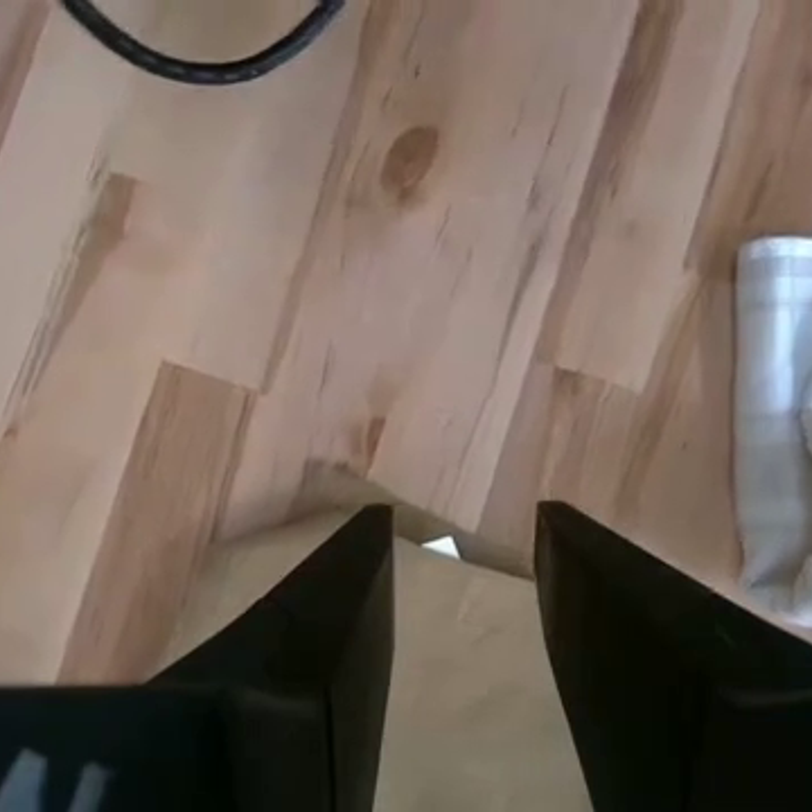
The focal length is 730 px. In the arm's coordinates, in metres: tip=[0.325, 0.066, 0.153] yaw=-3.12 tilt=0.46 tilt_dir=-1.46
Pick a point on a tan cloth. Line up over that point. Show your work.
Tan cloth: at (413, 632)
Spot straight below the gripper: (451, 503)
Offset right in the picture ≈ -0.014 m
Offset up in the picture ≈ -0.046 m
Picture right, in the arm's axes = (cos(yaw), sin(yaw)) = (cos(-3.12), sin(-3.12)) = (-1.000, -0.022)
Picture up, in the arm's axes = (-sin(yaw), cos(yaw)) = (0.022, -1.000)
Move = offset right × picture right + offset up × picture up = -0.014 × (-1.000, -0.022) + (-0.046) × (0.022, -1.000) = (0.013, 0.046) m
Target = tip + move = (0.325, 0.066) + (0.013, 0.046) = (0.338, 0.112) m
Length of the move = √(0.013² + 0.046²) = 0.048 m
Lined up before moving (within 0.02 m)? 0.048 ≥ 0.02, so no
